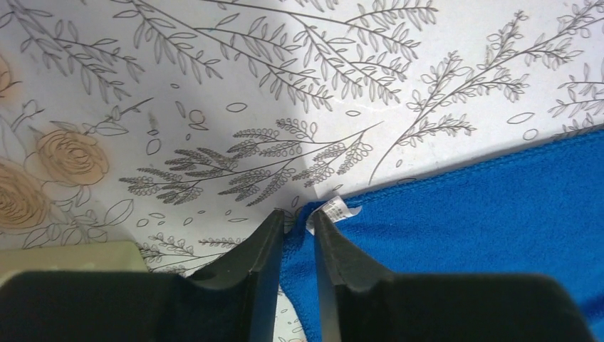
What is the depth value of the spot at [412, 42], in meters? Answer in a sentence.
In camera coordinates, the spot at [412, 42] has a depth of 0.115 meters.
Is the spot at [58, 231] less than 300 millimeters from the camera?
yes
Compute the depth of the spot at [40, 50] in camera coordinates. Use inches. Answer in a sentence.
Along the camera's viewing axis, the spot at [40, 50] is 4.2 inches out.
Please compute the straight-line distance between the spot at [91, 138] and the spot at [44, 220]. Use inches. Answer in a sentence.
The spot at [91, 138] and the spot at [44, 220] sit about 2.1 inches from each other.
